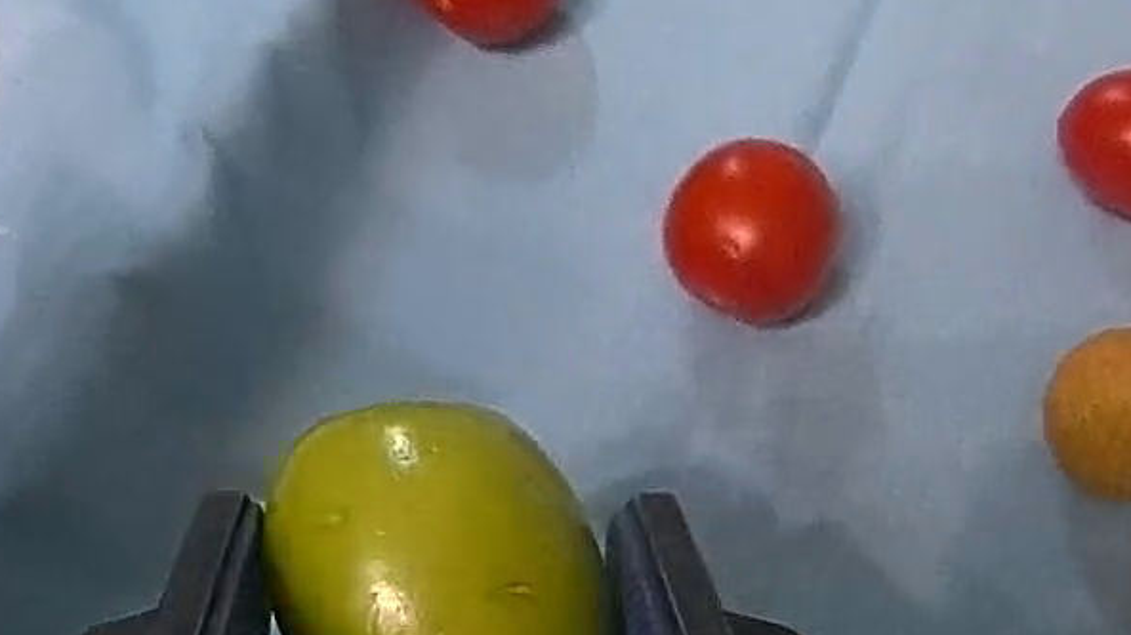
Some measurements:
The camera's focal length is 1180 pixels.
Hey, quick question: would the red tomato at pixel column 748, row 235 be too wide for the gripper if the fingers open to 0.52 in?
Yes.

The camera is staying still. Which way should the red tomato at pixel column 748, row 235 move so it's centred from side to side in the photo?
Left.

